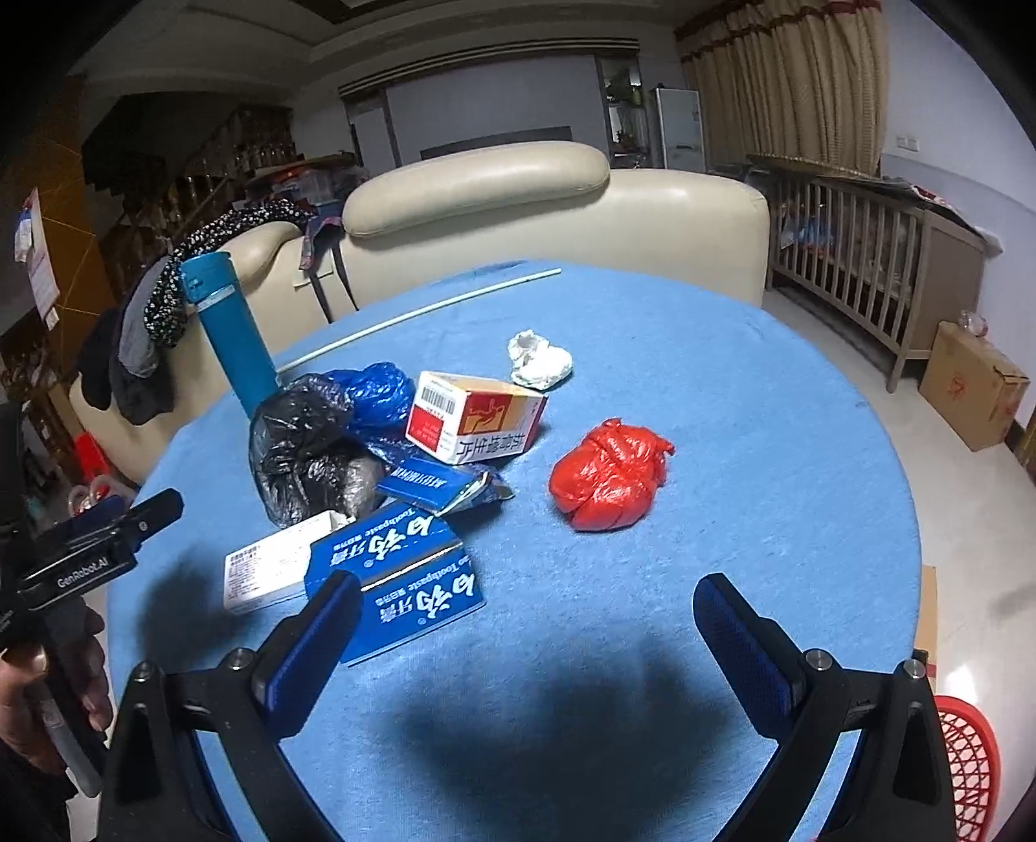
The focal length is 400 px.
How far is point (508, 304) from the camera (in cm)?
56.8
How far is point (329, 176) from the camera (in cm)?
248.3
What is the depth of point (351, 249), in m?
0.680
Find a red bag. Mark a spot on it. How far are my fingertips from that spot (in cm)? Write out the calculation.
Where the fingertips would meet: pixel (525, 562), depth ≈ 12.9 cm
Red bag: pixel (602, 484), depth ≈ 21.6 cm
Forward = object depth - fingertip depth = 21.6 - 12.9 = 8.7 cm
Right of the fingertips ≈ 4.3 cm
Down from the fingertips ≈ -1.9 cm
Straight-line distance = √(forward² + right² + down²) = √(8.7² + 4.3² + (-1.9)²) = 9.9 cm
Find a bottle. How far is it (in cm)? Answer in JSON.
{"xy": [210, 279], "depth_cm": 28.8}
